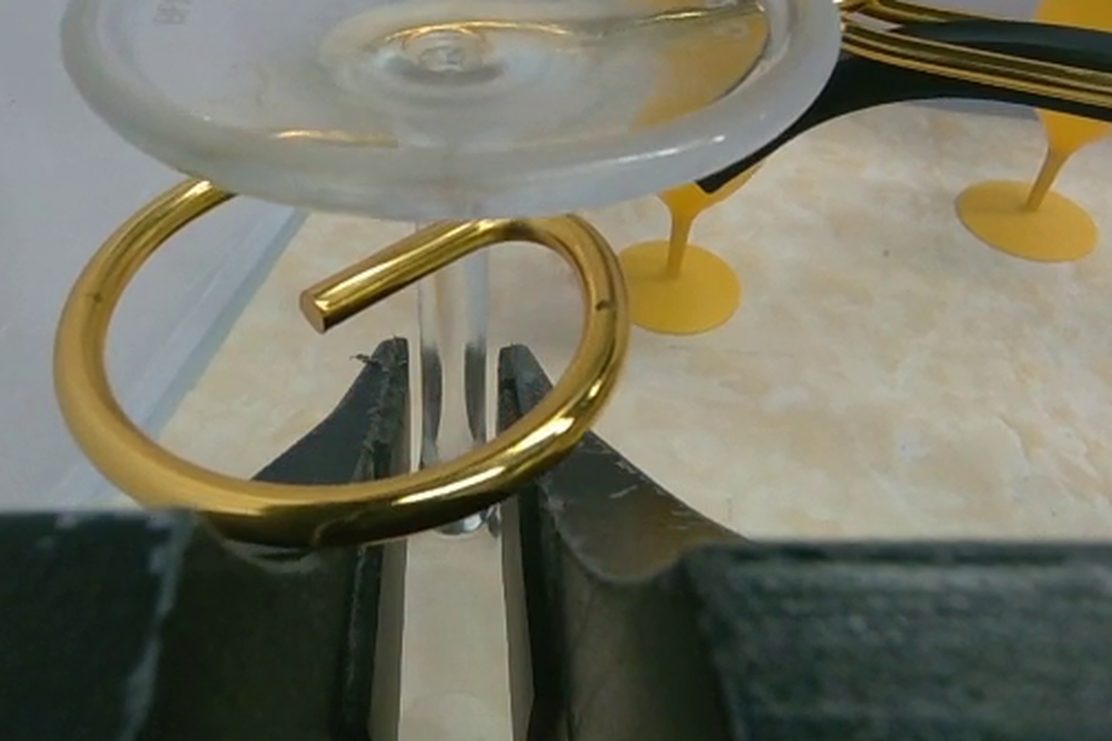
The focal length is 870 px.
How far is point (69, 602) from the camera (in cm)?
3.3
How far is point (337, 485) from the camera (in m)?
0.09
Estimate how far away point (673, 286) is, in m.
0.48
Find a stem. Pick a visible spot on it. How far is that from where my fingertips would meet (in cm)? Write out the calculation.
Where the fingertips would meet: at (458, 367), depth ≈ 14.9 cm
Stem: at (454, 399), depth ≈ 13.1 cm
Forward = object depth − fingertip depth = 13.1 − 14.9 = -1.8 cm
Right of the fingertips ≈ -0.1 cm
Down from the fingertips ≈ 0.3 cm
Straight-line distance = √(forward² + right² + down²) = √((-1.8)² + (-0.1)² + 0.3²) = 1.8 cm
